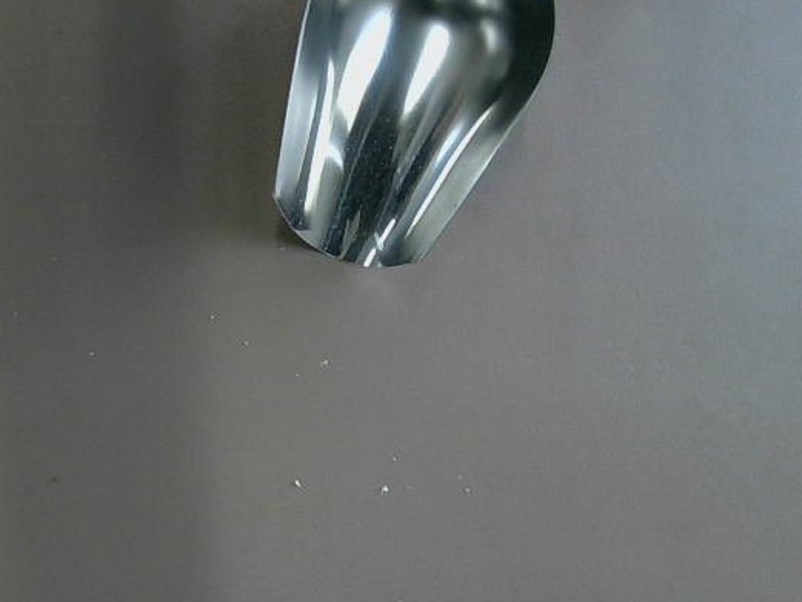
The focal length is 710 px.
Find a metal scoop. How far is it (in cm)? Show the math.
Position in the image: (430, 23)
Endpoints: (295, 72), (519, 111)
Apparent size = √((519 - 295)² + (111 - 72)²) = 227 px
Actual size ≈ 9.1 cm
Distance = focal length × actual size / apparent size = 710 × 9.1 / 227 = 28.5 cm
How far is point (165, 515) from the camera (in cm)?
31.4
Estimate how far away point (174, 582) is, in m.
0.315
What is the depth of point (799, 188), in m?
0.328
